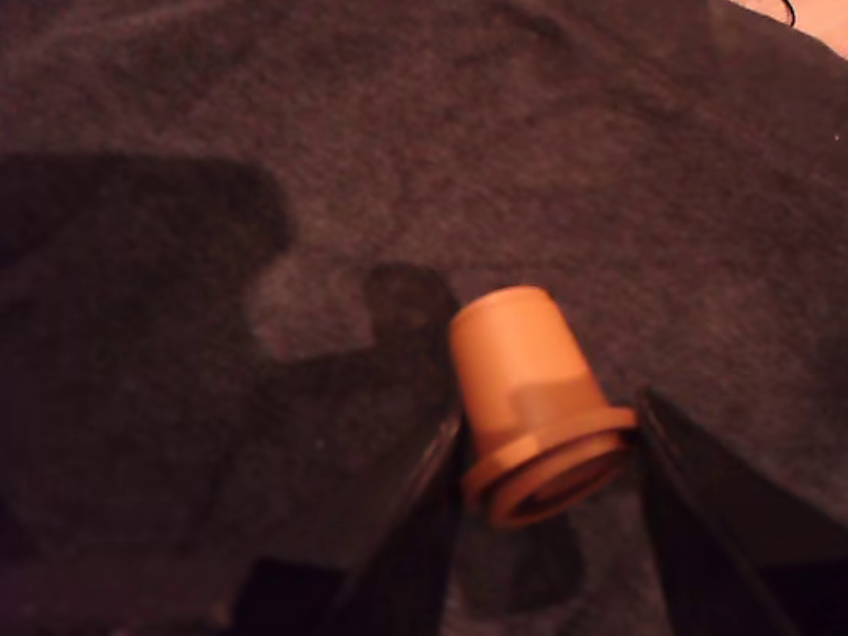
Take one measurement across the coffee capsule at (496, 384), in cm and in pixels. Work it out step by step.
Real size ≈ 3.8 cm
Opposite edges: (451, 321), (580, 499)
Size in the image = √((580 − 451)² + (499 − 321)²) = 220 px
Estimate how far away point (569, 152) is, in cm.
22.4
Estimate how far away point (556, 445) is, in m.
0.11
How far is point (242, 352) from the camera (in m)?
0.18
